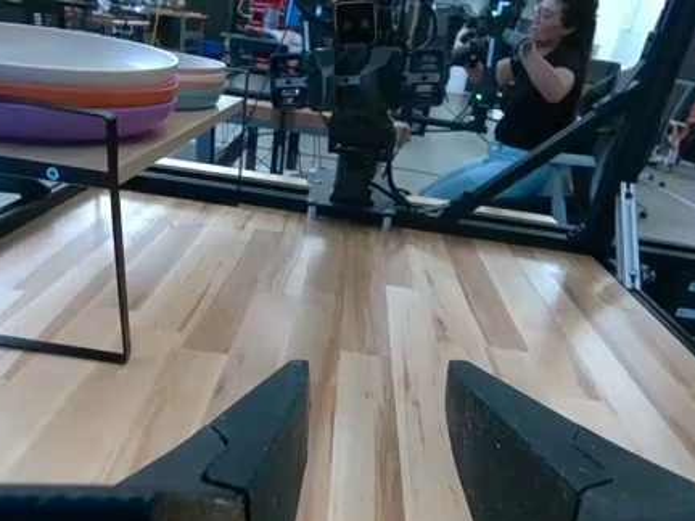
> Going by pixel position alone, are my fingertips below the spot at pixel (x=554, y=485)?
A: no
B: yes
A: no
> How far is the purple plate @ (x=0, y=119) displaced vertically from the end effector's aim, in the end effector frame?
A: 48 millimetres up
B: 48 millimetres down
A: 48 millimetres up
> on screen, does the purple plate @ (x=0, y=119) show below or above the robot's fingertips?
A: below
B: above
B: above
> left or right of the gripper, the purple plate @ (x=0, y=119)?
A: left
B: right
A: left
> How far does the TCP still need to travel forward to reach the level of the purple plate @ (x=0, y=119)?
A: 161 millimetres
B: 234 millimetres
B: 234 millimetres
